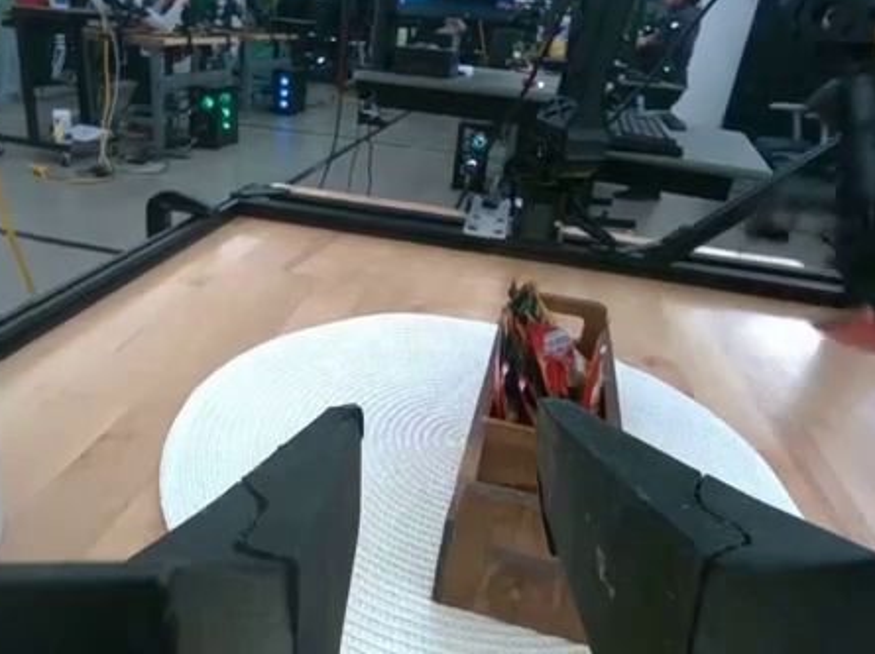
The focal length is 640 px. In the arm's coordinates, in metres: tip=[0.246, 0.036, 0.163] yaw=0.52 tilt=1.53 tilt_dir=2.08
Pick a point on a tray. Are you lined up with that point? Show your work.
Tray: pixel (508, 497)
Spot straight below the gripper: below the image
Gap right in the image ≈ 0.054 m
Gap up in the image ≈ 0.129 m
Image right, in the arm's axes = (cos(yaw), sin(yaw)) = (cos(0.52), sin(0.52)) = (0.868, 0.497)
Image up, in the arm's axes = (-sin(yaw), cos(yaw)) = (-0.497, 0.868)
Move = gap right · image right + gap up · image up = 0.054 · (0.868, 0.497) + 0.129 · (-0.497, 0.868) = (-0.017, 0.139) m
Target = tip + move = (0.246, 0.036) + (-0.017, 0.139) = (0.229, 0.175) m
Distance to move = √((-0.017)² + 0.139²) = 0.140 m
Lined up (within 0.02 m)? 0.140 ≥ 0.02, so no
